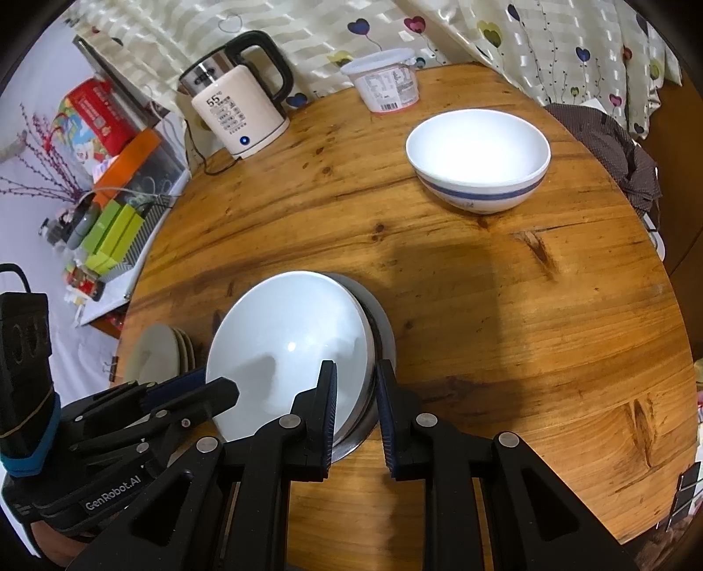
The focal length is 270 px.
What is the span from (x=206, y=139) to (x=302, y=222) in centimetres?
59.9

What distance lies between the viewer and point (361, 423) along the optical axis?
0.403ft

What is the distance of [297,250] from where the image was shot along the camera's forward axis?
26.3 centimetres

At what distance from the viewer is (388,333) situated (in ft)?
0.472

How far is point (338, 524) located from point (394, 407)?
125mm

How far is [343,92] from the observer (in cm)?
46.7

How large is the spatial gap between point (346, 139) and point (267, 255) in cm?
20.9

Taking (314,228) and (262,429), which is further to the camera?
(314,228)

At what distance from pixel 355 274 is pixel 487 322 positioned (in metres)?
0.111

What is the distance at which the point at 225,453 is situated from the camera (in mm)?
65

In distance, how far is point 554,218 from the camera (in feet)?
0.559

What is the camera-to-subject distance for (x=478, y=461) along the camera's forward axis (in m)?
0.062

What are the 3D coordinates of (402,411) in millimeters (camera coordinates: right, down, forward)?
(18, 38, 85)

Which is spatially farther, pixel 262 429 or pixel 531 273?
pixel 531 273

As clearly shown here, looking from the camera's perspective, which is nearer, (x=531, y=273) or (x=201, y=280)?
(x=531, y=273)

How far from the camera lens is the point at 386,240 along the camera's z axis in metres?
0.226

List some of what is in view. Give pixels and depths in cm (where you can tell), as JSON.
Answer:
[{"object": "blue-banded white bowl", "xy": [479, 158], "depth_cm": 19.1}, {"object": "metal bowl", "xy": [382, 325], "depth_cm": 14.7}, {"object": "large white bowl", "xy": [290, 334], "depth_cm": 17.4}, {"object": "cluttered shelf", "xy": [114, 185]}, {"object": "lidded plastic tub", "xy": [389, 84], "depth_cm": 29.0}, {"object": "electric kettle", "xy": [237, 119], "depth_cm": 39.1}]

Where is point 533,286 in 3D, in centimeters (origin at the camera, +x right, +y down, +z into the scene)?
(12.8, -0.9, 15.8)
